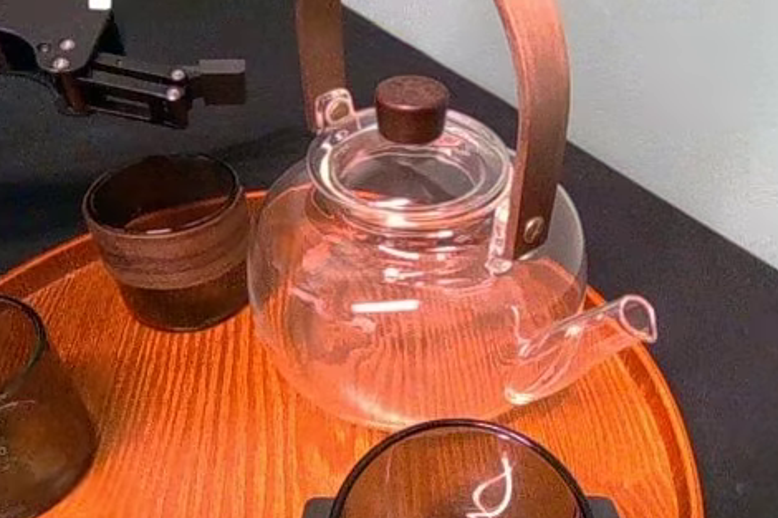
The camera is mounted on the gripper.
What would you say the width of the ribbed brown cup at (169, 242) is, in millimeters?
68 millimeters.
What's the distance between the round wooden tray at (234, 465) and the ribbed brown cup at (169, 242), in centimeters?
9.9 centimeters.
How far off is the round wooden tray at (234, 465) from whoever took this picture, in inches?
10.2 inches.
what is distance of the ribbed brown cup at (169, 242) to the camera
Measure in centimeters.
27.8 centimeters.
